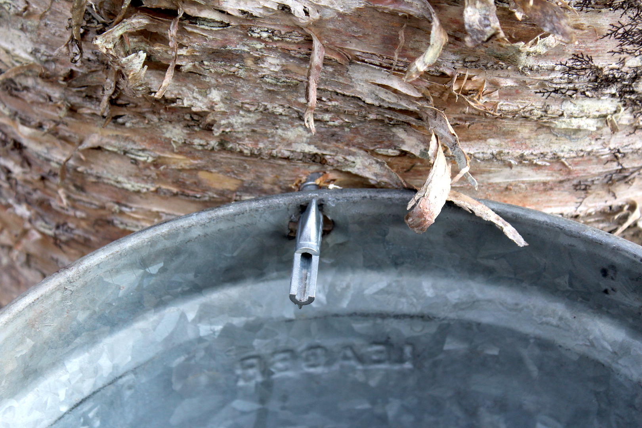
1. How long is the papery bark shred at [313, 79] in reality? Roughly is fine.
about 53 mm
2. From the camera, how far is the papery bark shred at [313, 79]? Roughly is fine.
about 371 mm
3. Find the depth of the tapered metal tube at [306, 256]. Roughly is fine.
about 365 mm
